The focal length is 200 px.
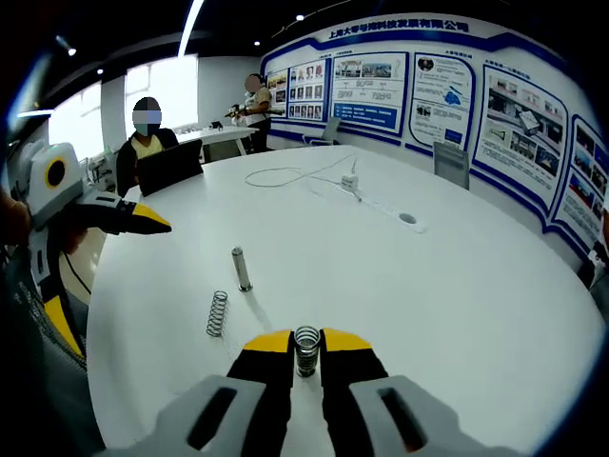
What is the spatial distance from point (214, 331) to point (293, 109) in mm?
3941

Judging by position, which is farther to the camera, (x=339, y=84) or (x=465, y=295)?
(x=339, y=84)

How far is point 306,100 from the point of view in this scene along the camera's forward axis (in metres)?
2.852

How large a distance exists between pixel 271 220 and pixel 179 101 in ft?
15.829

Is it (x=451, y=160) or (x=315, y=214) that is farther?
(x=451, y=160)

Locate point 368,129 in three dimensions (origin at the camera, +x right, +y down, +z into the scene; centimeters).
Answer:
(76.7, -135.3, 220.2)

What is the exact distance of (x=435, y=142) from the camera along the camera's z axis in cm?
100.5

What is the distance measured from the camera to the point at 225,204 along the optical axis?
0.402 m

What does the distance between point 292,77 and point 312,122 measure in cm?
111.4

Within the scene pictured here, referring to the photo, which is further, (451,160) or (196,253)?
(451,160)

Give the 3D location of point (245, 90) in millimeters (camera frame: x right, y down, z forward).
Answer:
(-1538, -3523, 3764)

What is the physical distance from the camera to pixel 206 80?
120.86 inches

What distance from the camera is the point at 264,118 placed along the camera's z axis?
226.7 cm

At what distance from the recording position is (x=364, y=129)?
2245 mm

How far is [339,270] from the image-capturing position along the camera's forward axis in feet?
0.840

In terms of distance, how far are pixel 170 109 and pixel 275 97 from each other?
7.847 ft

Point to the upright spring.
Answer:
[306,362]

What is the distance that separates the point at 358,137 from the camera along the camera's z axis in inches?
94.23
